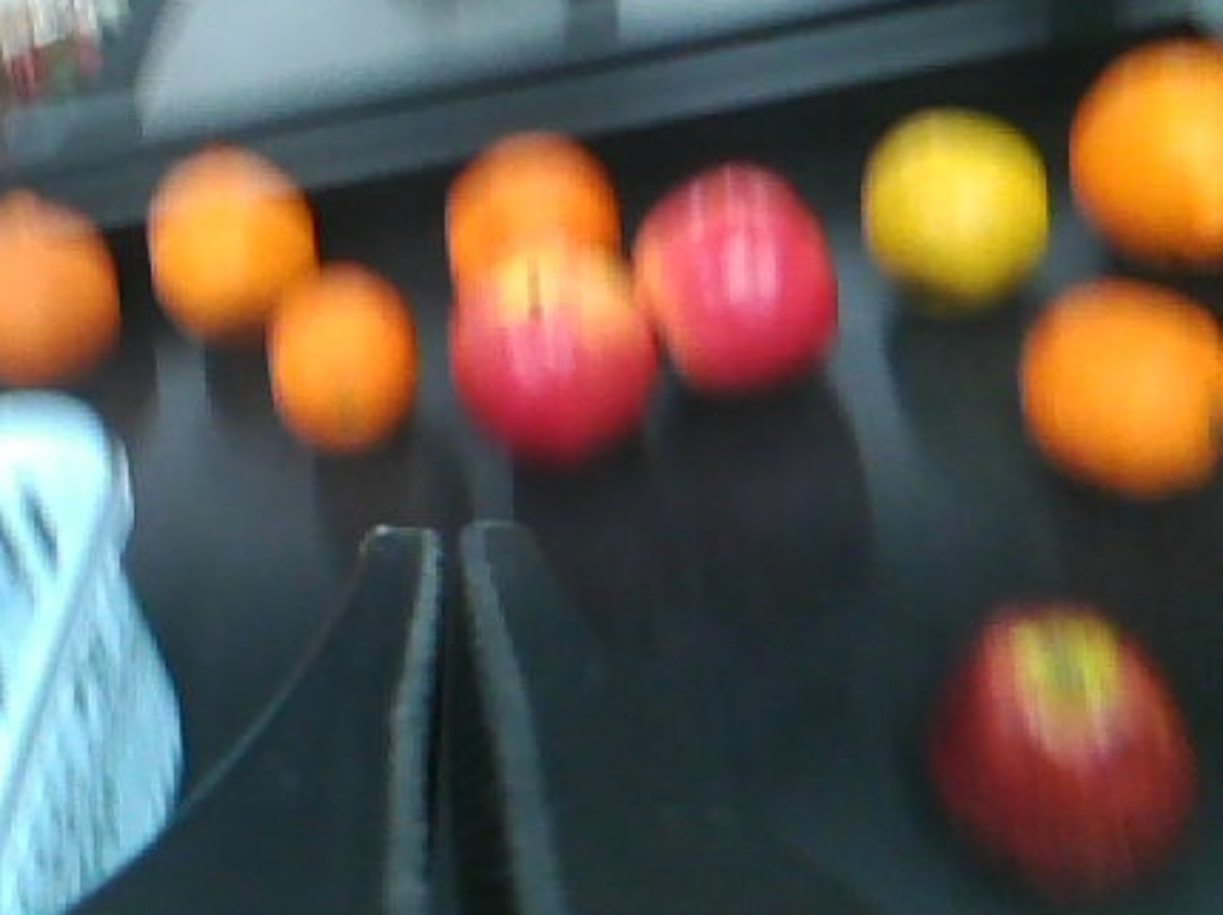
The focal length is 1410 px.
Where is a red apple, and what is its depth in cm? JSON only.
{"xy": [1061, 751], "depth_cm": 39.7}
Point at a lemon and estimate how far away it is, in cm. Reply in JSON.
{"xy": [953, 181], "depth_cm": 64.3}
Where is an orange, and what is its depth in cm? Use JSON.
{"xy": [1124, 366], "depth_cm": 52.9}
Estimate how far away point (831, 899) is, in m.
0.07
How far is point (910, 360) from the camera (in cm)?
65.5
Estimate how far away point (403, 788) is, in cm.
8.0
